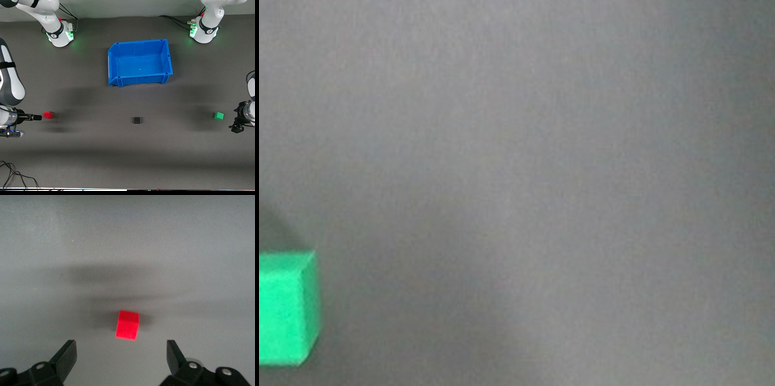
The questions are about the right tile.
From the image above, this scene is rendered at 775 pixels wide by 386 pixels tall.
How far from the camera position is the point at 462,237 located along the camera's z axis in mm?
304

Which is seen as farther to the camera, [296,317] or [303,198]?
[303,198]

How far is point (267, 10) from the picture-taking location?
11.12 inches

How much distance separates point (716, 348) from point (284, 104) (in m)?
0.201

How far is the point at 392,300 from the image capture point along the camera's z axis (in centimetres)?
30.5

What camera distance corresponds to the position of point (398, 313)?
30.6 centimetres

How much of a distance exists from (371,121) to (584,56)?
0.088 m

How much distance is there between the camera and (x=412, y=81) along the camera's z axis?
293 mm

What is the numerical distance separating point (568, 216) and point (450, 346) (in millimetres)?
72

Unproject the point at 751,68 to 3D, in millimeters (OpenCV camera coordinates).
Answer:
(88, -49, 307)

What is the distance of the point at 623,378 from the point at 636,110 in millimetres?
110

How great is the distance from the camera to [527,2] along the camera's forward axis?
0.964 feet

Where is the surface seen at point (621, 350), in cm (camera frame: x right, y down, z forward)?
(4.1, 6.4, 31.7)

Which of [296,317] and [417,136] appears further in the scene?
[417,136]

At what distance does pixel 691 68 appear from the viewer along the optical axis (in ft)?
0.998

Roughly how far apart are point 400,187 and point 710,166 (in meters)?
0.123

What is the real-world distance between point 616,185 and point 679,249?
3.6 cm

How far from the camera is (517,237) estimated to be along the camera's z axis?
30.7 cm

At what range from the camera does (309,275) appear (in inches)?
11.29

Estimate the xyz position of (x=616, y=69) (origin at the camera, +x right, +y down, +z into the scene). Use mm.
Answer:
(37, -48, 301)
